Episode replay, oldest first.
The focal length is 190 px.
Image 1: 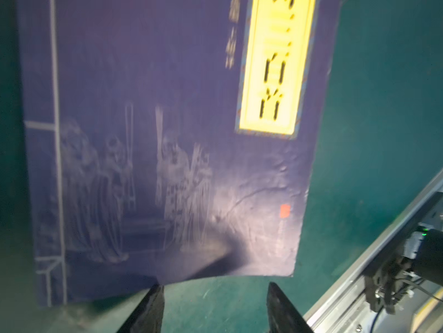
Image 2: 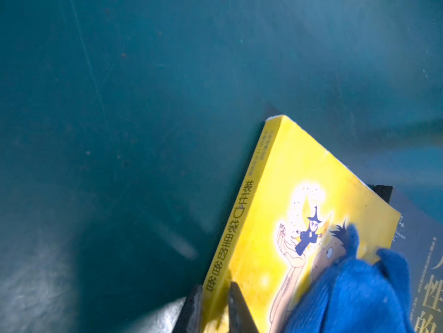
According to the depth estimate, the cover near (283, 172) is 4 inches from the camera.
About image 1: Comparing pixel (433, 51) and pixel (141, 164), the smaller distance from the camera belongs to pixel (141, 164).
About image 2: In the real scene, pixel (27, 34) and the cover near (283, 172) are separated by 5 inches, point to point.
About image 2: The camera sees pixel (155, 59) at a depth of 3 inches.
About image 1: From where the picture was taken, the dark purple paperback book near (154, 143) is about 3 inches away.
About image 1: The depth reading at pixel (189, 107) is 3 inches.
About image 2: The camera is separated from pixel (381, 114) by 7 inches.
